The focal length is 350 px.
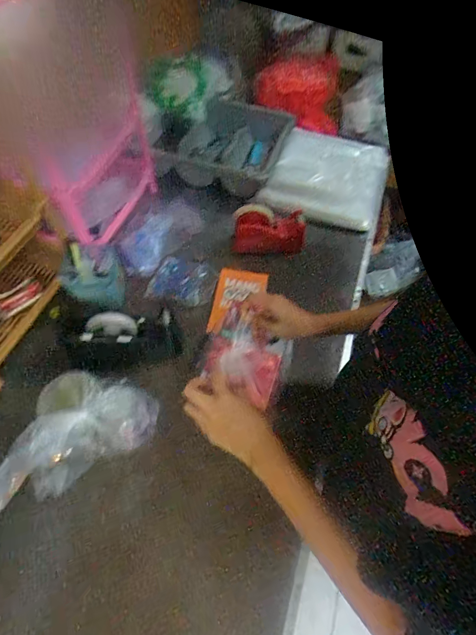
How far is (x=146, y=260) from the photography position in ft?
2.45

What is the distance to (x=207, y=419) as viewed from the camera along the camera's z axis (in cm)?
44.1

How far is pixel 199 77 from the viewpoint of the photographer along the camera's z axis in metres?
0.89

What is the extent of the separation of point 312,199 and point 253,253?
219mm

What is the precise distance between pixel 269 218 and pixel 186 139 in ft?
1.15

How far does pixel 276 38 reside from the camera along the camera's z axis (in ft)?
3.07

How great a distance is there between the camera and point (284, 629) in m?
0.46

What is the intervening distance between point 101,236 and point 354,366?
1.962 feet

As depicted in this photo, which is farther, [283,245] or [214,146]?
[214,146]

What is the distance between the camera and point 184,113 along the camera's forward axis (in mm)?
948

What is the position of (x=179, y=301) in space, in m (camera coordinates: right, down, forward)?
(-0.117, -0.032, 0.694)

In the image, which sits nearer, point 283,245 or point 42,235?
point 42,235

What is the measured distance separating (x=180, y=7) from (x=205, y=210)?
15.69 inches

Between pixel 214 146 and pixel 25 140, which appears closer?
pixel 25 140

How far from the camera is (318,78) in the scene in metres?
0.94

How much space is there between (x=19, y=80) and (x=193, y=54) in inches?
20.61

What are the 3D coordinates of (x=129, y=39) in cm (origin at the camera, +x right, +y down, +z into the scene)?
(-18.5, -47.2, 59.3)

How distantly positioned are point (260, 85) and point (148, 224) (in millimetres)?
520

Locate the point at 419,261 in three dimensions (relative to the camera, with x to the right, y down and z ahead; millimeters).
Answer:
(730, -227, 1403)

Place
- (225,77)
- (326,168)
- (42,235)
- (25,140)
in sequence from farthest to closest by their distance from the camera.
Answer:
(225,77) > (326,168) > (25,140) > (42,235)

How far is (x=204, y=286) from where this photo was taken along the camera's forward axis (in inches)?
28.66

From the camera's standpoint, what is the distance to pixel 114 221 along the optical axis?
77.4cm

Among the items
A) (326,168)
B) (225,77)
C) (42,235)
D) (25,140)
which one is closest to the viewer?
(42,235)
